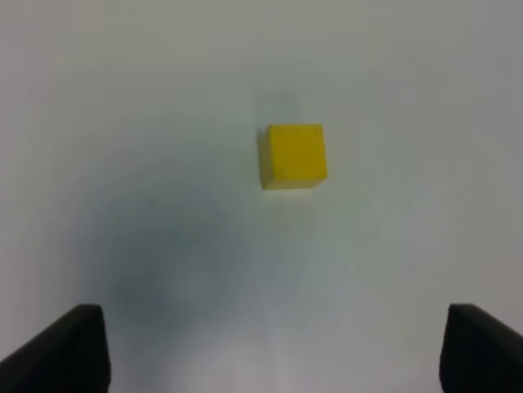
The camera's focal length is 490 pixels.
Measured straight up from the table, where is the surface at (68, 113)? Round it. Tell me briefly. It's 0 inches up.
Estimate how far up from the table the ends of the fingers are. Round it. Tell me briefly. I'd estimate 9 inches.
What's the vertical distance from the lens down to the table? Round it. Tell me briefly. It's 14 inches up.
